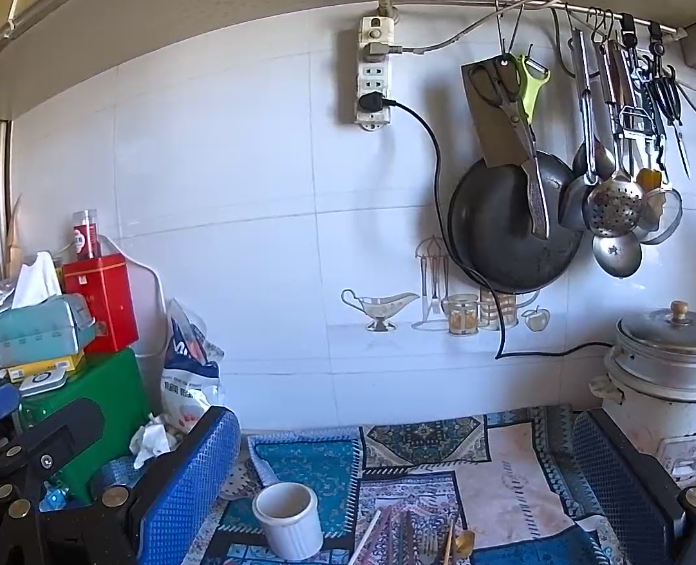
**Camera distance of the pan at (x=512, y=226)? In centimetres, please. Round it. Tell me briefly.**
Maybe 56 centimeters.

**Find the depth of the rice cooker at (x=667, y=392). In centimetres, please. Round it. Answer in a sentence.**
The depth is 41 centimeters.

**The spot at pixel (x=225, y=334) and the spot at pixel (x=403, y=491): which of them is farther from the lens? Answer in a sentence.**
The spot at pixel (x=225, y=334) is the more distant one.

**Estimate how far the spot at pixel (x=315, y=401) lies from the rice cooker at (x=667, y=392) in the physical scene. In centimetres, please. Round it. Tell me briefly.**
Straight line: 62 centimeters.

